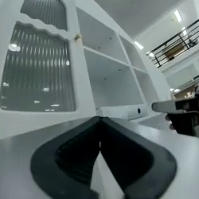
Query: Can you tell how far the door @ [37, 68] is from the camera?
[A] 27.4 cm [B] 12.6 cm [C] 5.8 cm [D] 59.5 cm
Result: A
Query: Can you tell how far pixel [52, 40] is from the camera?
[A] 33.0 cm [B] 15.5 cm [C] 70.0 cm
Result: A
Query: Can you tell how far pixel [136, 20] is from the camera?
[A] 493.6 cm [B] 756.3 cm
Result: A
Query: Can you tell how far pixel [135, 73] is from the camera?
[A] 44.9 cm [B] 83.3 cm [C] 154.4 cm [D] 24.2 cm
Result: B
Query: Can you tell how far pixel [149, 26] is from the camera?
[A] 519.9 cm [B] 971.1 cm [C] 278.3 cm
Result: A
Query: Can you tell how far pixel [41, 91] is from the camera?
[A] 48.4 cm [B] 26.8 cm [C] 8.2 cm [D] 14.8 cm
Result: B
